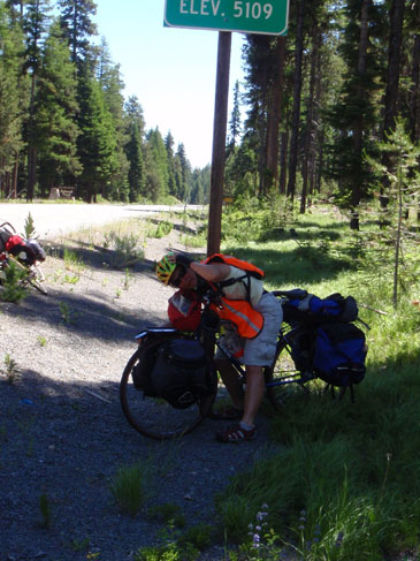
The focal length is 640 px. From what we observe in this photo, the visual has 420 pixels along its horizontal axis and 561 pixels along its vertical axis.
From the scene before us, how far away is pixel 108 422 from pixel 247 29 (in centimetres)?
378

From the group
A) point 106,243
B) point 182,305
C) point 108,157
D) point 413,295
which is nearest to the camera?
point 182,305

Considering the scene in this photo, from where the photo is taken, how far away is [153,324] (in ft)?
30.8

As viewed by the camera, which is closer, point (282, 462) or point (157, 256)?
point (282, 462)

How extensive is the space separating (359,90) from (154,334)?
21533 millimetres

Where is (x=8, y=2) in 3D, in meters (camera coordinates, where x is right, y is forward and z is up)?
(-16.55, 53.73, 22.93)

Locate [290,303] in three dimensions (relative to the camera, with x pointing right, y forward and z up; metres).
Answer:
(0.70, 5.46, -0.20)

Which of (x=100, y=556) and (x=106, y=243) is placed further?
(x=106, y=243)

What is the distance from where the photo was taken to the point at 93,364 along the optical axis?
688 cm

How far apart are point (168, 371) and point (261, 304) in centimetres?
97

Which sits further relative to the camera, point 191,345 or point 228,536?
point 191,345

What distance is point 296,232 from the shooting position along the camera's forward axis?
24396mm

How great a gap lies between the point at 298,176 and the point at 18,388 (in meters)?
64.5

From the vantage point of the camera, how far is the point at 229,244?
2104cm

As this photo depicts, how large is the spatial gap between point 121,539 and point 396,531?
154cm

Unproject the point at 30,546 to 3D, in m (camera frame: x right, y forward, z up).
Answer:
(-0.92, 3.42, -1.37)

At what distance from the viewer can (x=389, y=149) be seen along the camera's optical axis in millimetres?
8446

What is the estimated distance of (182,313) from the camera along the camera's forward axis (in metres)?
5.14

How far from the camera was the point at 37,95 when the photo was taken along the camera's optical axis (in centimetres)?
5339

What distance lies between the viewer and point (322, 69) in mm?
51712

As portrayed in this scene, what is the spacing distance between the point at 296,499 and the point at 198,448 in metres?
1.16

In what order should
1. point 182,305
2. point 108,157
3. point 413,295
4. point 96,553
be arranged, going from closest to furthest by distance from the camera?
1. point 96,553
2. point 182,305
3. point 413,295
4. point 108,157

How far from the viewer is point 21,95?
52.0 meters
